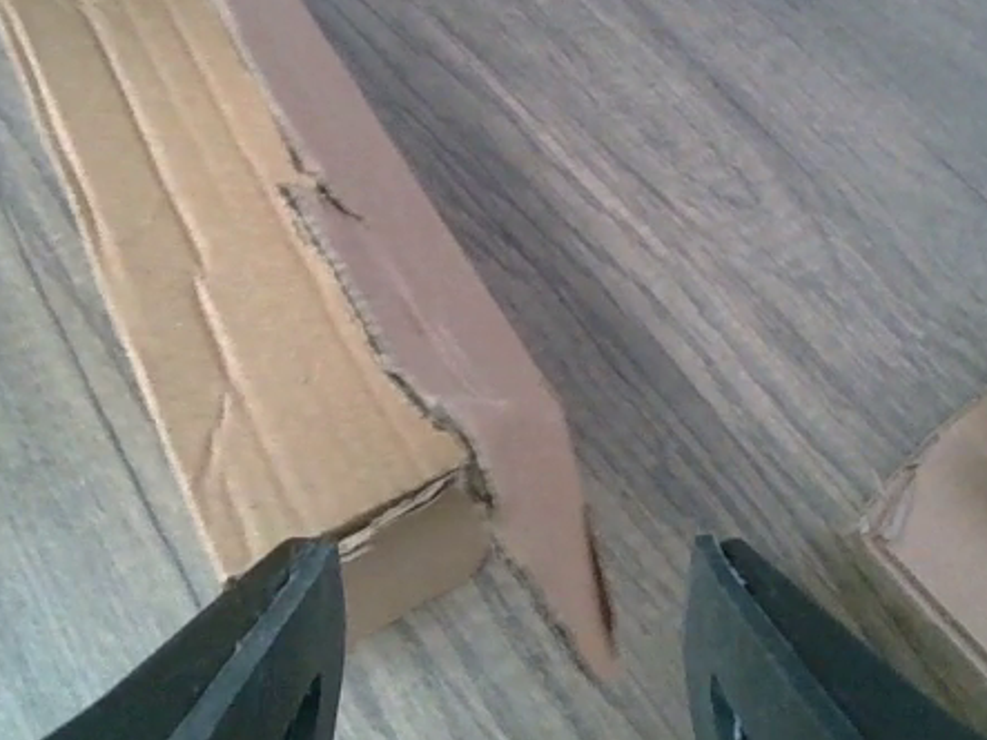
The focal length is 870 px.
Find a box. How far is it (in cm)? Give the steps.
Location: (341, 388)
Endpoints: (110, 302), (408, 172)
Size in pixels = √((408 - 110)² + (302 - 172)²) = 325 px
Real size ≈ 5.8 cm
Depth = focal length · real size / size in pixels = 870 · 5.8 / 325 = 15.5 cm
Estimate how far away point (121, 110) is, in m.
0.173
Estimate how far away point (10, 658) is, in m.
0.202
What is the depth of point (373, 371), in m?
0.152
